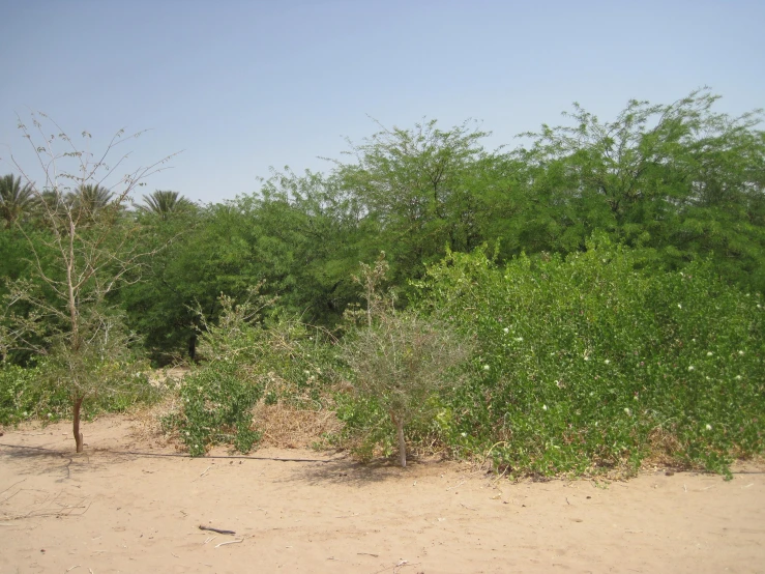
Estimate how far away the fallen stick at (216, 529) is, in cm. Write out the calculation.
Endpoints: (198, 526), (235, 533)
Actual span ≈ 29.4 cm
Apparent span = √((235 - 198)² + (533 - 526)²) = 38 px
Focal length ≈ 670 px
Depth = focal length · actual span / apparent span = 670 · 29.4 / 38 = 518.4 cm
